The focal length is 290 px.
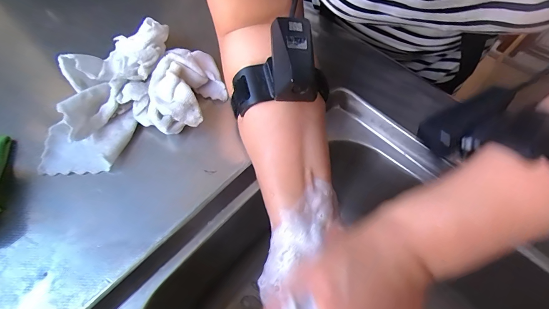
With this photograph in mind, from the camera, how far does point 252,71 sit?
0.253 meters

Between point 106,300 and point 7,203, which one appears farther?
point 7,203

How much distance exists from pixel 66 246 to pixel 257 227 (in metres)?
0.227

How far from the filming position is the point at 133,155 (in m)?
0.290

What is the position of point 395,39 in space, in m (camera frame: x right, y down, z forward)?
(0.164, -0.156, 0.396)

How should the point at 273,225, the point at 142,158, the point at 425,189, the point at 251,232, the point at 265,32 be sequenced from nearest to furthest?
the point at 425,189, the point at 273,225, the point at 265,32, the point at 142,158, the point at 251,232

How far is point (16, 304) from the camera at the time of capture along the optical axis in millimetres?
227

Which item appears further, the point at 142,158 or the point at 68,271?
the point at 142,158

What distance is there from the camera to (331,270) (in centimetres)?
18.0

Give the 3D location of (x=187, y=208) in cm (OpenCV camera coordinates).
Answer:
(-8.1, 5.0, 27.1)

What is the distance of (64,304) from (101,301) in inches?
1.02

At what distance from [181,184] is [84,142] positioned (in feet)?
0.324

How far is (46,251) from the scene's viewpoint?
244 mm

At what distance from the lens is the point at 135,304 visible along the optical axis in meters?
0.249

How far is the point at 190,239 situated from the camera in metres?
0.271

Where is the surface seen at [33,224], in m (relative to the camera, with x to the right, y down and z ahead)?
(-0.210, 0.061, 0.255)

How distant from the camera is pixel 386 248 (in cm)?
18.7

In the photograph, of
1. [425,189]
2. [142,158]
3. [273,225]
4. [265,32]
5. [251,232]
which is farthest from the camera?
[251,232]

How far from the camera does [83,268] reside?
0.784 ft

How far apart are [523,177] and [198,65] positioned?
283mm

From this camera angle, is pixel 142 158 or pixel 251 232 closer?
pixel 142 158

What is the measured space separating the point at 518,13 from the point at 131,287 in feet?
1.170

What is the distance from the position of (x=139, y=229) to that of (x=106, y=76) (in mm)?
159
